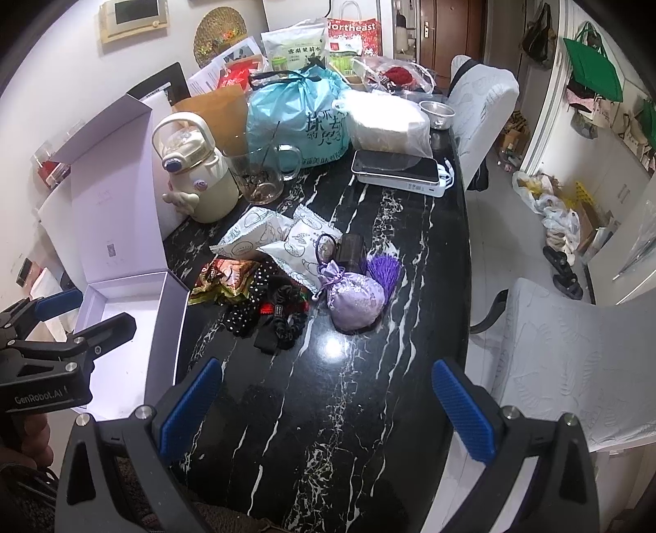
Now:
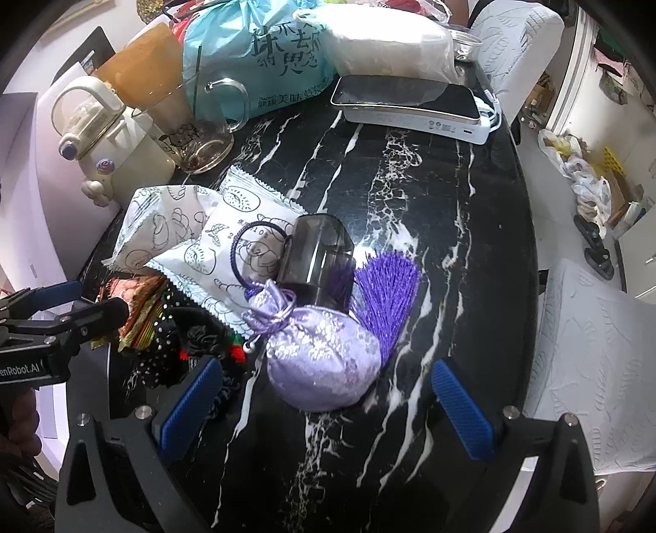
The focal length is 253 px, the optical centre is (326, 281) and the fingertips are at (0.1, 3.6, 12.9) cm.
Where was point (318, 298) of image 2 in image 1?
[355, 270]
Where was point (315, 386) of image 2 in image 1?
[356, 306]
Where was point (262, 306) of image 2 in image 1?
[330, 271]
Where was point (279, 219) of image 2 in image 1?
[332, 235]
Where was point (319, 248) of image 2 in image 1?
[355, 248]
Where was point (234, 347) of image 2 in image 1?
[304, 300]
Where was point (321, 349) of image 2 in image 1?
[358, 289]
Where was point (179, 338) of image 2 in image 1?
[267, 296]
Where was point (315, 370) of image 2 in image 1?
[357, 297]
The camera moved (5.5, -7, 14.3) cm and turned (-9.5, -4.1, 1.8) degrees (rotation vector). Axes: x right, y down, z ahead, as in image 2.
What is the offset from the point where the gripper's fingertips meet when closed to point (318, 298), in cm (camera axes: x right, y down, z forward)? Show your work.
Match in image 1: (355, 270)
Lens distortion: small
With the camera's turn undone = (355, 270) rotated by (9.5, 4.1, -1.8) degrees = (373, 226)
Parallax in y = 226 - 298 = -72 px
Pixels from centre = 226 - 281 = -55 px
Depth = (focal length * move down - pixels from centre * move ahead) / parallax = (253 * (-7) - (-55) * 14.3) / (-72) = (-1771 - (-786.5)) / (-72) = -984.5 / (-72) = 13.7 cm
Right of the camera = (x - centre x) * depth / focal length = (318 - 326) * 13.7 / 253 = -0.4 cm
Down from the camera = (y - centre y) * depth / focal length = (298 - 281) * 13.7 / 253 = 0.9 cm
Offset = (right, down, depth) - fingertips = (-0.4, 0.9, 13.7) - (0.1, 3.6, 12.9) = (-0.5, -2.7, 0.8) cm
Is that point where the fingertips would close? no
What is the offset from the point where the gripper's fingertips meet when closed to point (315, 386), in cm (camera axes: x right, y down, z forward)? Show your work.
Match in image 1: (356, 306)
Lens distortion: small
With the camera's turn undone = (356, 306) rotated by (9.5, 4.1, -1.8) degrees = (375, 263)
Parallax in y = 263 - 386 = -123 px
Pixels from centre = 263 - 281 = -18 px
Depth = (focal length * move down - pixels from centre * move ahead) / parallax = (253 * (-7) - (-18) * 14.3) / (-123) = (-1771 - (-257.4)) / (-123) = -1513.6 / (-123) = 12.3 cm
Right of the camera ~ -0.6 cm
Down from the camera ~ 5.4 cm
Offset = (right, down, depth) - fingertips = (-0.6, 5.4, 12.3) - (0.1, 3.6, 12.9) = (-0.7, 1.8, -0.6) cm
Is that point where the fingertips would close? maybe
